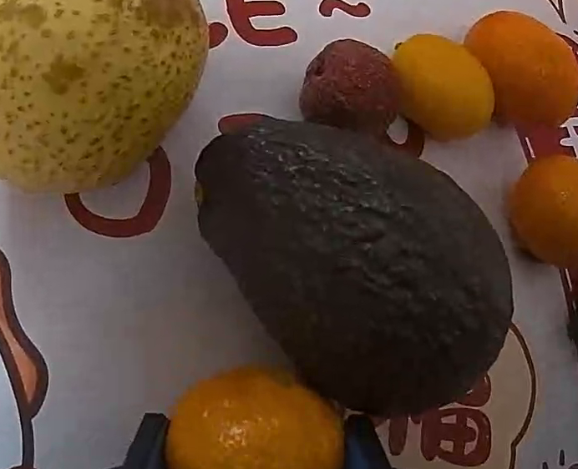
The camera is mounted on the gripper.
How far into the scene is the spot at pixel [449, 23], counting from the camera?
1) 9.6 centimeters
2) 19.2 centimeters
2
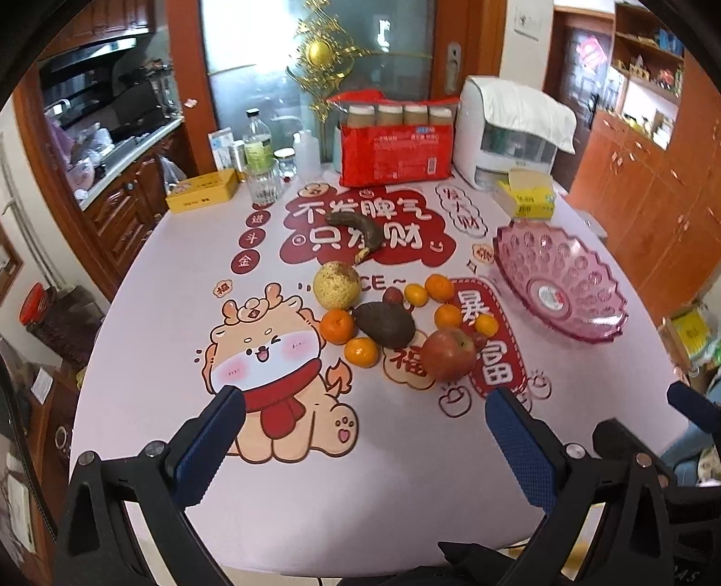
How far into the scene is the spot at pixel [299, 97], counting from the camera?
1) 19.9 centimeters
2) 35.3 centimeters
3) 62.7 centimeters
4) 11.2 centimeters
3
